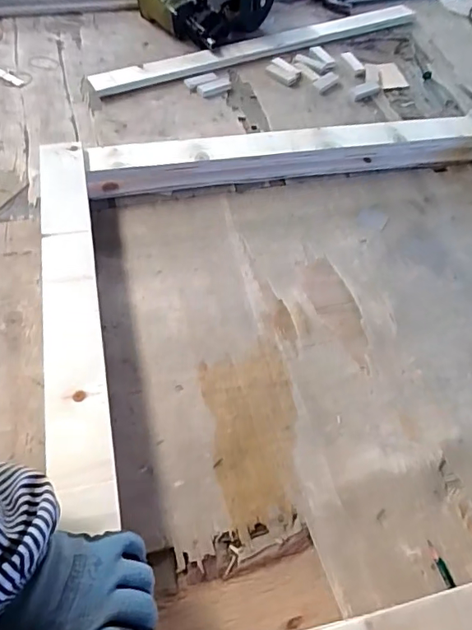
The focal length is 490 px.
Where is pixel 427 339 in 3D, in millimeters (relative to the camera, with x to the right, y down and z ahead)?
(239, 30, 632)

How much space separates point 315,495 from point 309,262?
0.306m

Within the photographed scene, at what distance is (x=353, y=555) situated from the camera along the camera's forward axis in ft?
1.600

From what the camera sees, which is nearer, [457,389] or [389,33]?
[457,389]

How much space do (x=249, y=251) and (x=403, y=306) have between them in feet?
0.715

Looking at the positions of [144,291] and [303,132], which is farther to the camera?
[303,132]

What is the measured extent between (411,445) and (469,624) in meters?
0.170

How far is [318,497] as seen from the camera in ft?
1.686

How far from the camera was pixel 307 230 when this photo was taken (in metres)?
0.722

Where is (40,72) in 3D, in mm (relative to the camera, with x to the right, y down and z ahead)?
(-397, -491, 962)

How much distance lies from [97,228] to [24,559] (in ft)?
1.578

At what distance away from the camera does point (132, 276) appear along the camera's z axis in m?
0.663

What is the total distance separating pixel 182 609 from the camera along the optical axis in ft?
1.487

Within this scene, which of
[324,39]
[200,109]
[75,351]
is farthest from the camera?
[324,39]

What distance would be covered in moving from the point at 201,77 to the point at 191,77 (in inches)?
0.79

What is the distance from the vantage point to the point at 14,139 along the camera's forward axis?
2.700ft

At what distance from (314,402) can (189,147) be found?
0.413 metres

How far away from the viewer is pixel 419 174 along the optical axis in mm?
785

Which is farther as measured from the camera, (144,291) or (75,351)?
(144,291)

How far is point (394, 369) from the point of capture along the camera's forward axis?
1.974 feet

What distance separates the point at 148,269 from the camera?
0.672m

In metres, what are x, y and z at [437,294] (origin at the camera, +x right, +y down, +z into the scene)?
(0.269, -0.028, 0.672)

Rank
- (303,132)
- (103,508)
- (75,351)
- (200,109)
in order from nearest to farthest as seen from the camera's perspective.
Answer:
(103,508)
(75,351)
(303,132)
(200,109)
